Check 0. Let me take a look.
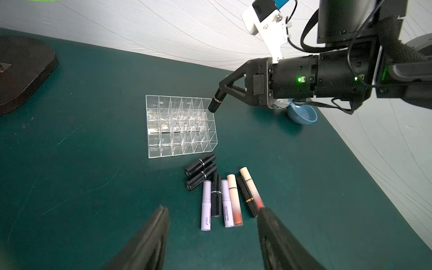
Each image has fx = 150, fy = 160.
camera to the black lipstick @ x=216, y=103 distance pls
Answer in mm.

292 mm

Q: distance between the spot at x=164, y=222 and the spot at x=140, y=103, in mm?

338 mm

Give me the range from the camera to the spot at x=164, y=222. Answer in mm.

91 mm

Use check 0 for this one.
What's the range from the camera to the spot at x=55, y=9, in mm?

347 mm

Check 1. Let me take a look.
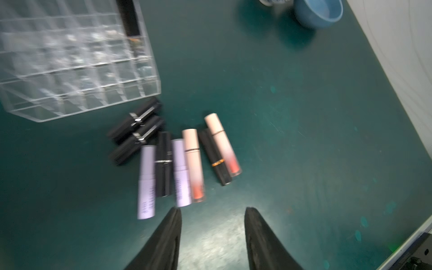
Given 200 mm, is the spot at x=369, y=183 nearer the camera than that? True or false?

False

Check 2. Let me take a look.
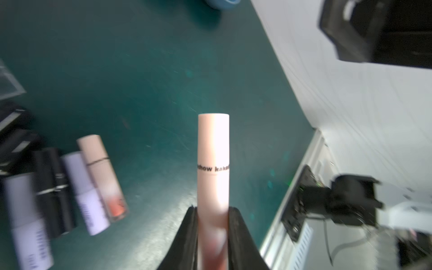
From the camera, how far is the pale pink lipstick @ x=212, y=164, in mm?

81 mm

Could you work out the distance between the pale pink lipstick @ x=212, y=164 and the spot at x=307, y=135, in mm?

550 mm

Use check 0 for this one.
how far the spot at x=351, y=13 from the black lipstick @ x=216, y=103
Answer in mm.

203 mm

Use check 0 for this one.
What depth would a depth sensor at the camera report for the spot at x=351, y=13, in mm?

149 mm

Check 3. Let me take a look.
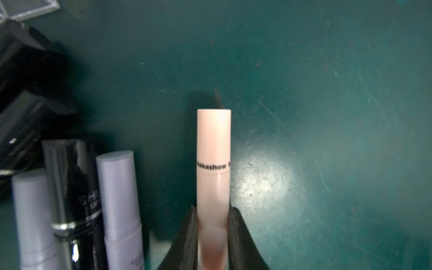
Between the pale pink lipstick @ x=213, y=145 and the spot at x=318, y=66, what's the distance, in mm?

83 mm

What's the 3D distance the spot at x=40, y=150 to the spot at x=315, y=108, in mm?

155 mm

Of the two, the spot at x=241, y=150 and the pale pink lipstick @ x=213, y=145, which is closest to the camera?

The pale pink lipstick @ x=213, y=145

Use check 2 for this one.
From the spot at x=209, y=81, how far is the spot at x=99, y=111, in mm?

193 mm

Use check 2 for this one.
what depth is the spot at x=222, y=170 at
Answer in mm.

82 mm

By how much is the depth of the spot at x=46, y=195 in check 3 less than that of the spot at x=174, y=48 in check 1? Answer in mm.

182 mm

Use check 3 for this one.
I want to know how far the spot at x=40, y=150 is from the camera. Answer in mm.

73 mm

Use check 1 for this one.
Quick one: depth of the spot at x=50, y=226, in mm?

163 mm

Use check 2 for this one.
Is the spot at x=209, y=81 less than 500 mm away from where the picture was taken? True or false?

True

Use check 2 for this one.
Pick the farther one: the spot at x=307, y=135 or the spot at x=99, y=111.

The spot at x=307, y=135

